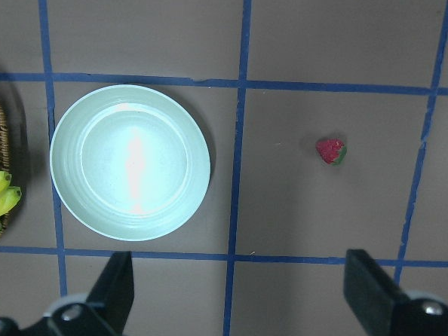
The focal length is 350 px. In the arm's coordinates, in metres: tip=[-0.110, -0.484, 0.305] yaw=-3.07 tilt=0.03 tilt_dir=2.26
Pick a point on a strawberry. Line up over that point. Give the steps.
Strawberry: pixel (332, 150)
Spot straight below the gripper: (223, 149)
Error right in the picture ≈ 0.133 m
Error up in the picture ≈ 0.000 m
Picture right, in the arm's axes = (cos(yaw), sin(yaw)) = (cos(-3.07), sin(-3.07)) = (-0.997, -0.072)
Picture up, in the arm's axes = (-sin(yaw), cos(yaw)) = (0.072, -0.997)
Move = error right * picture right + error up * picture up = 0.133 * (-0.997, -0.072) + 0.000 * (0.072, -0.997) = (-0.133, -0.010) m
New position = tip + move = (-0.110, -0.484) + (-0.133, -0.010) = (-0.243, -0.494) m
Length of the move = sqrt((-0.133)^2 + (-0.010)^2) = 0.133 m
Lined up before the move (within 0.02 m)? 0.133 >= 0.02, so no
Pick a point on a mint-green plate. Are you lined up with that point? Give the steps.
Mint-green plate: pixel (130, 160)
Spot straight below the gripper: (223, 149)
Error right in the picture ≈ -0.120 m
Error up in the picture ≈ -0.010 m
Picture right, in the arm's axes = (cos(yaw), sin(yaw)) = (cos(-3.07), sin(-3.07)) = (-0.997, -0.072)
Picture up, in the arm's axes = (-sin(yaw), cos(yaw)) = (0.072, -0.997)
Move = error right * picture right + error up * picture up = -0.120 * (-0.997, -0.072) + (-0.010) * (0.072, -0.997) = (0.119, 0.019) m
New position = tip + move = (-0.110, -0.484) + (0.119, 0.019) = (0.009, -0.465) m
Length of the move = sqrt(0.119^2 + 0.019^2) = 0.121 m
Lined up (within 0.02 m)? 0.121 >= 0.02, so no
